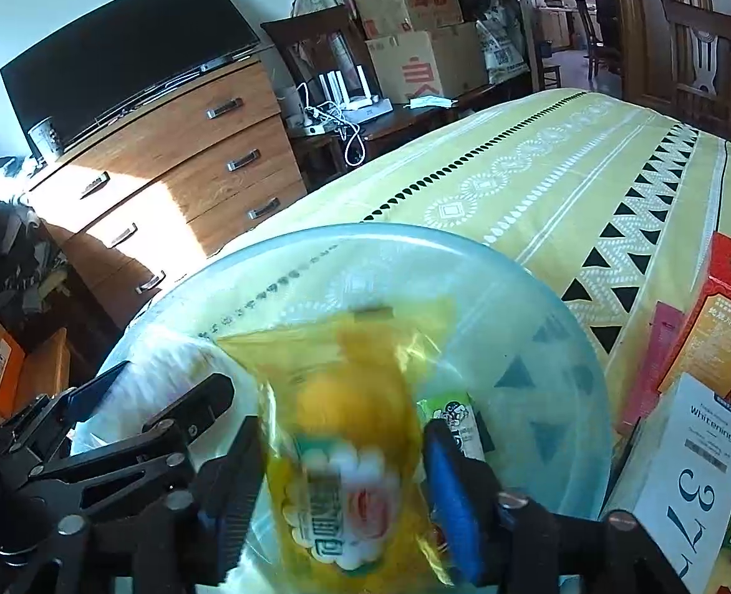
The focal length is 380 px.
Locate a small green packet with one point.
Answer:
[450,413]

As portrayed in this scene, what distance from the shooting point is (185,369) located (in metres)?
0.174

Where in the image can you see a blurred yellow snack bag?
(347, 445)

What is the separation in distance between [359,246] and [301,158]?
40.83 inches

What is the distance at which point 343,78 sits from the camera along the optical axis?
1351mm

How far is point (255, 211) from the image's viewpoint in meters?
1.162

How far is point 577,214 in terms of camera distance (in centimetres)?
48.8

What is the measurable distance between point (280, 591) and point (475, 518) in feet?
0.767

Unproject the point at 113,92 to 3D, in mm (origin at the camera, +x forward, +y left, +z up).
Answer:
(856, 748, 647)

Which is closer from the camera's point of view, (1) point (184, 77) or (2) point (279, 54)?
(1) point (184, 77)

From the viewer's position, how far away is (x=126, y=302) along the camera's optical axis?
987 millimetres

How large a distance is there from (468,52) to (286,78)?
0.795 metres

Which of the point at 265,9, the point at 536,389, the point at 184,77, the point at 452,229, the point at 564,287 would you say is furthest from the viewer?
the point at 265,9

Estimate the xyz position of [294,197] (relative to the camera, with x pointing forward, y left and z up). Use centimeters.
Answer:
(122.6, 23.3, 33.3)

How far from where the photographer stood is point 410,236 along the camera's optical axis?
32.1cm

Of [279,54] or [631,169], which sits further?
[279,54]

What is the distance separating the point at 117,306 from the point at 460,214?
38.79 inches

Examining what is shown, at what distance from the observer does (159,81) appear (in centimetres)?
92.4

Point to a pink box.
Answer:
(653, 364)

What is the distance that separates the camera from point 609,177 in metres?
0.547
